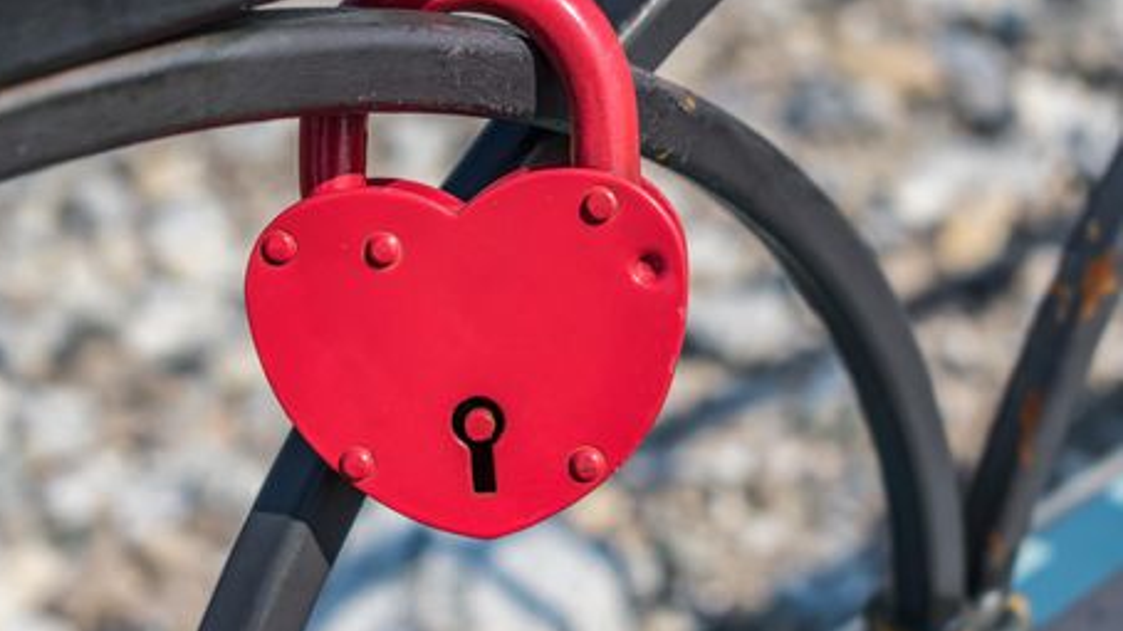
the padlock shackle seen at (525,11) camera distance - 40.9 centimetres
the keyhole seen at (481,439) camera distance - 42.2 centimetres
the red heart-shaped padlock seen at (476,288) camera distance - 41.3 centimetres
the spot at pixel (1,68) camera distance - 35.6 centimetres
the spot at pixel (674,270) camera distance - 41.5 centimetres
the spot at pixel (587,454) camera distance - 42.5 centimetres
